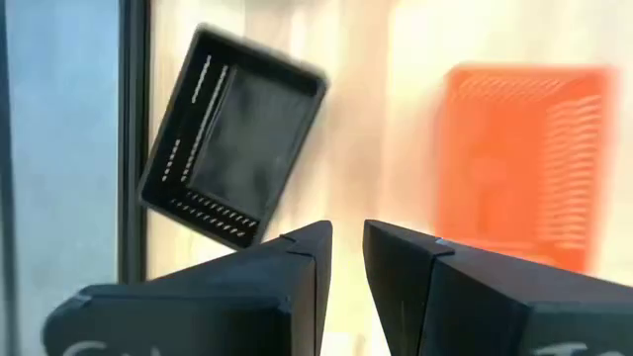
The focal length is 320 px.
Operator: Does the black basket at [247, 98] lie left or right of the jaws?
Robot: Easy: left.
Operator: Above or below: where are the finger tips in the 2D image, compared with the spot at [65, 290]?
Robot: The finger tips appear above the spot at [65, 290] in the 2D image.
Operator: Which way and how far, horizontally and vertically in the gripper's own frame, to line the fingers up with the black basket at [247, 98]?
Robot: You'd move 76 mm to the left and 27 mm up.
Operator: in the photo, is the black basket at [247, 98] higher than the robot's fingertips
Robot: Yes.
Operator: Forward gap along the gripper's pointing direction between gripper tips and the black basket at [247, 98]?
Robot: I'd say 205 mm.
